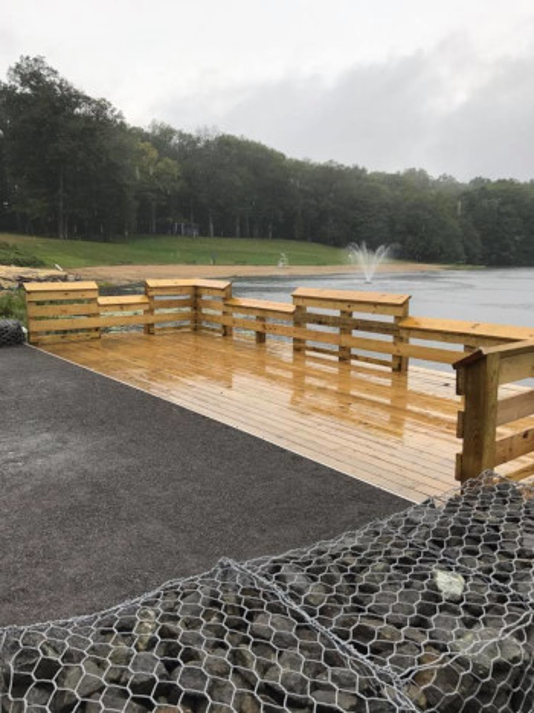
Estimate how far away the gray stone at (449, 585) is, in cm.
232.8
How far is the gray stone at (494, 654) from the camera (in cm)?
198.0
